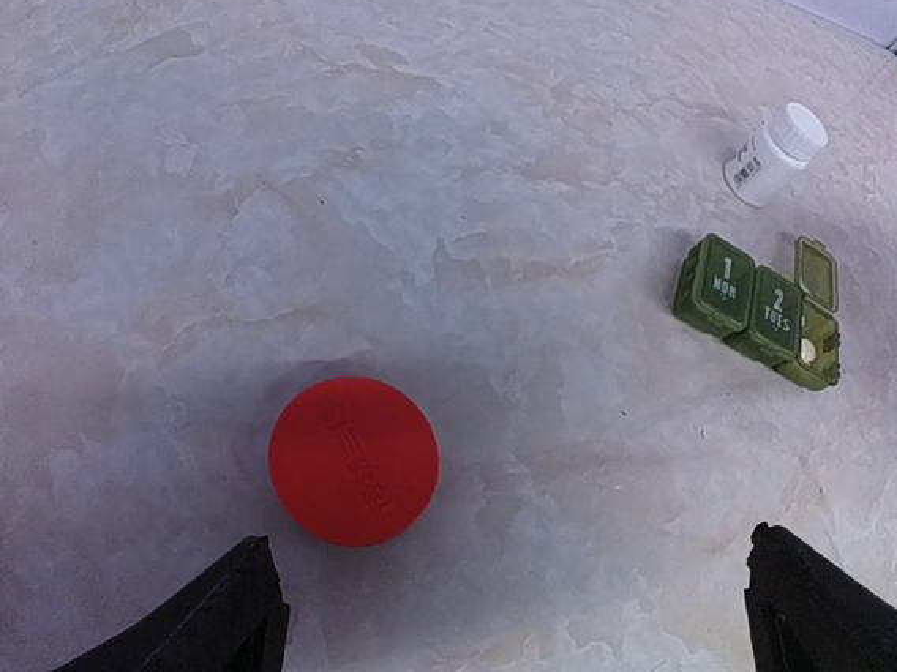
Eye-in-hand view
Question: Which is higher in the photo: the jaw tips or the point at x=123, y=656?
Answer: The jaw tips are higher in the photo.

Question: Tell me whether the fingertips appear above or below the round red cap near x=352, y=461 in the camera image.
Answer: In the camera image, the fingertips are below the round red cap near x=352, y=461.

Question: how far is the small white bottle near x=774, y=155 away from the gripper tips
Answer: The gap is 25 centimeters.

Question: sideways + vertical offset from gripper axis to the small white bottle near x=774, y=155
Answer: It's 14 centimeters right and 4 centimeters up.

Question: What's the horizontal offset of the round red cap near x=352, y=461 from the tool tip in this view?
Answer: My estimate is 5 centimeters left.

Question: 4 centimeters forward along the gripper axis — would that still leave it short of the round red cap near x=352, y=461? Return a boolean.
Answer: true

